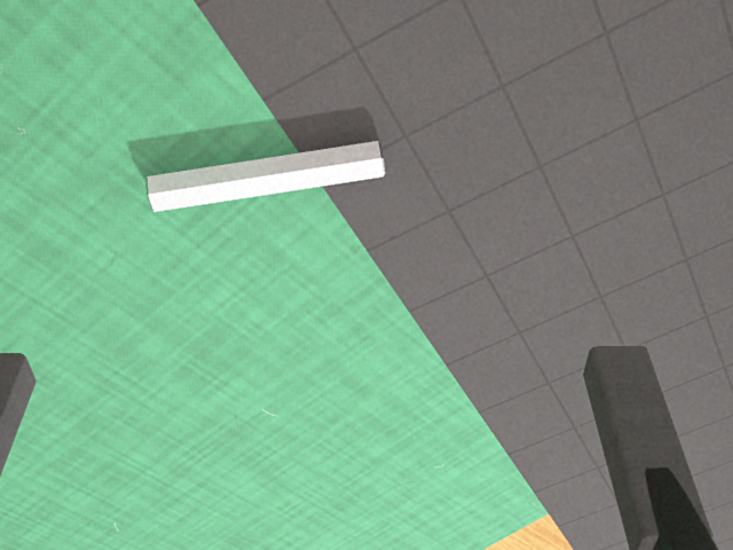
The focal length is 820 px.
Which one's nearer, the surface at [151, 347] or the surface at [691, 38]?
Between the surface at [151, 347] and the surface at [691, 38], the one more in the foreground is the surface at [691, 38].
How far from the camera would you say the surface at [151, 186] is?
Looking through the camera, the surface at [151, 186] is about 18.2 cm away.
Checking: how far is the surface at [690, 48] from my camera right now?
The scene depth at the surface at [690, 48] is 18.1 cm.
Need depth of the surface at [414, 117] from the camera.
The range from the camera to the surface at [414, 117] is 18.5 cm.
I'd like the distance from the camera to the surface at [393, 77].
The surface at [393, 77] appears at a camera distance of 17.8 cm.
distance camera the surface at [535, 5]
From the look of it, the surface at [535, 5] is 17.1 cm from the camera.
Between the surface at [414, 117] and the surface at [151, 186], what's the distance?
Measured point to point, the surface at [414, 117] and the surface at [151, 186] are 6.1 cm apart.
